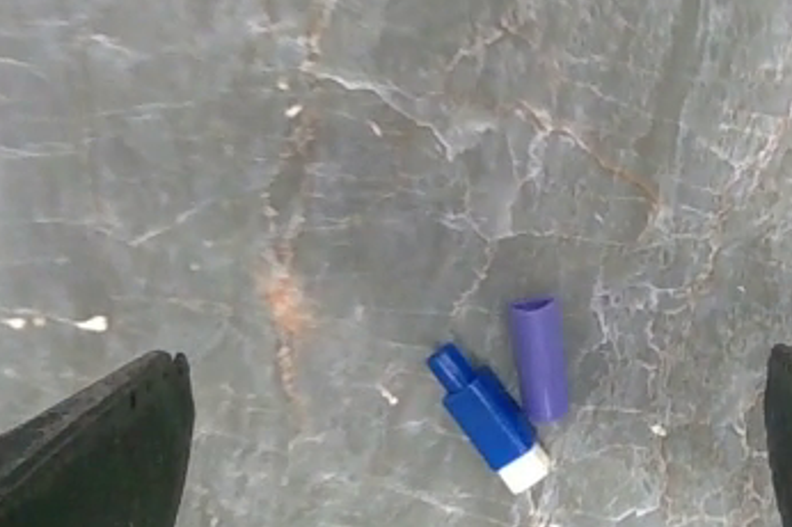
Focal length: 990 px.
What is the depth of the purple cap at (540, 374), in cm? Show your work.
Physical size ≈ 3.2 cm
Edges: (532, 298), (546, 421)
Size in pixels = √((546 - 532)² + (421 - 298)²) = 124 px
Distance = focal length × physical size / size in pixels = 990 × 3.2 / 124 = 25.5 cm
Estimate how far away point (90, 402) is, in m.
0.12
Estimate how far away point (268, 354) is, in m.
0.27
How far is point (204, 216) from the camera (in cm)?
26.3
